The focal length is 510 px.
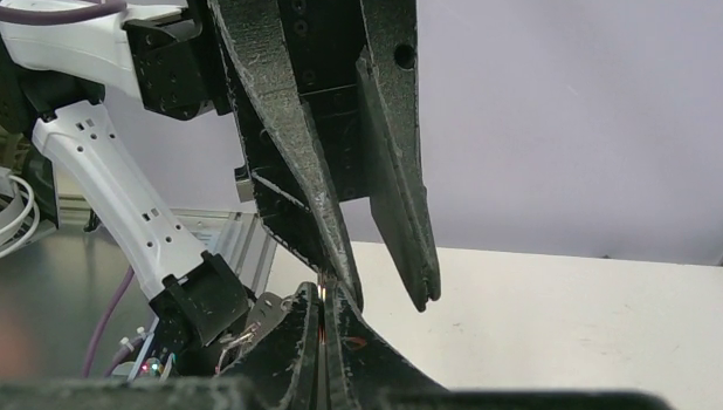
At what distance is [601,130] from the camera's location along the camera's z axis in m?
0.73

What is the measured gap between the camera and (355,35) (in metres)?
0.19

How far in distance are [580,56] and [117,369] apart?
68.8 cm

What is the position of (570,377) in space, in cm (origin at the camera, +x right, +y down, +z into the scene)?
(24.2, 20.1, 59.1)

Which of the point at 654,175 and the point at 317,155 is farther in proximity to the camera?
the point at 654,175

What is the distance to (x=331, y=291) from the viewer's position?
0.433ft

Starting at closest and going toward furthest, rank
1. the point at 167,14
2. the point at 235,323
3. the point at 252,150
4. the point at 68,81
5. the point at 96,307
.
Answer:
the point at 252,150 < the point at 167,14 < the point at 68,81 < the point at 235,323 < the point at 96,307

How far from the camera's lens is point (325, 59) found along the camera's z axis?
0.19 m

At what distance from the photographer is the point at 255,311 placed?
0.58 meters

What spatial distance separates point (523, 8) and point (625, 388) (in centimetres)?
46.8

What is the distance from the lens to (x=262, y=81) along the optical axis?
0.17 m

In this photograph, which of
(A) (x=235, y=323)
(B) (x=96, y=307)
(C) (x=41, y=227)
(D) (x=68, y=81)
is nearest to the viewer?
(D) (x=68, y=81)

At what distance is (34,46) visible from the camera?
1.256 ft

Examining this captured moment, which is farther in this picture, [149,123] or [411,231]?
[149,123]

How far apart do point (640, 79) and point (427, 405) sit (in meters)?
0.77

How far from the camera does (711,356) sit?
637 millimetres

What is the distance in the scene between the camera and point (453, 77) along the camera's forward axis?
0.70m

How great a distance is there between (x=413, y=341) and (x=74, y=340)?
0.41 meters

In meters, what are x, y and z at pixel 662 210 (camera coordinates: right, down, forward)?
(0.455, 0.009, 0.793)

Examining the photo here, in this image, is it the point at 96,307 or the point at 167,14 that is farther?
the point at 96,307

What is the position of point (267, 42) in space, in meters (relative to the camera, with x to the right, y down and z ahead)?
(-0.033, -0.055, 0.174)

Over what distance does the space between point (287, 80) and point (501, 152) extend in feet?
2.04

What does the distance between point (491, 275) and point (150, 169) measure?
55.5cm
